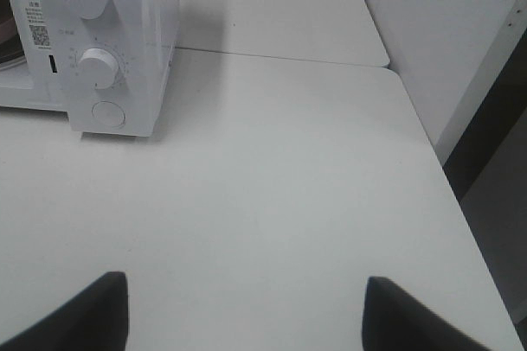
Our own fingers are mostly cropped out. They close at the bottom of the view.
Question: how far up or down should you move the gripper, in its own frame, to line up on the microwave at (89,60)?
Answer: Estimate: 1.8 in up.

Question: What about the round button at (106,112), within 30 in of the jaw tips? Yes or no?
Answer: yes

Question: I need to center on the microwave. Shift left or right?
Answer: Pretty sure it's left.

Question: The microwave: how far in front of the fingers, along the direction the hand points?
Answer: 13.5 in ahead.

